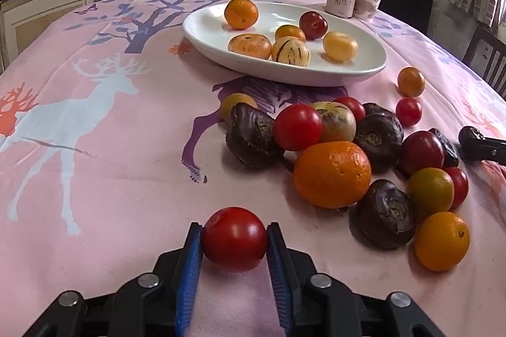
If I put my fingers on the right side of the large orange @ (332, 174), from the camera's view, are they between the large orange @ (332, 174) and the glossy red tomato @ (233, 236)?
no

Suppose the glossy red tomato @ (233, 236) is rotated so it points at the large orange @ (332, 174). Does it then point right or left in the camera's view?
right

